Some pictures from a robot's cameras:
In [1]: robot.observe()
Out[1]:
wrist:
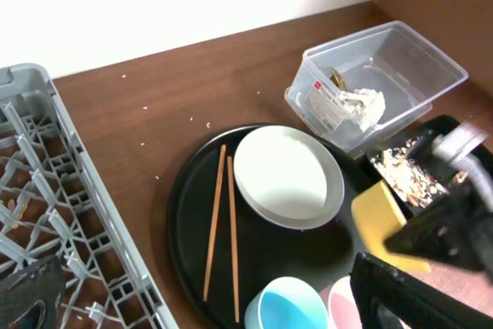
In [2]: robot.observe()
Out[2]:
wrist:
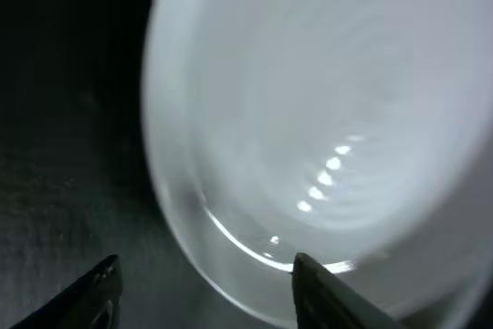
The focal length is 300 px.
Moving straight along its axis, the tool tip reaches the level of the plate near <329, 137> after thirty-nine millimetres.
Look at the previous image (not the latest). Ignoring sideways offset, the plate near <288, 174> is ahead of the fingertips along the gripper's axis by three hundred seventy millimetres.
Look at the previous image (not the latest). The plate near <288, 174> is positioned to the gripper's right.
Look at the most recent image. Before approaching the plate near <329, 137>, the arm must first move forty-eight millimetres to the right and thirty-one millimetres up.
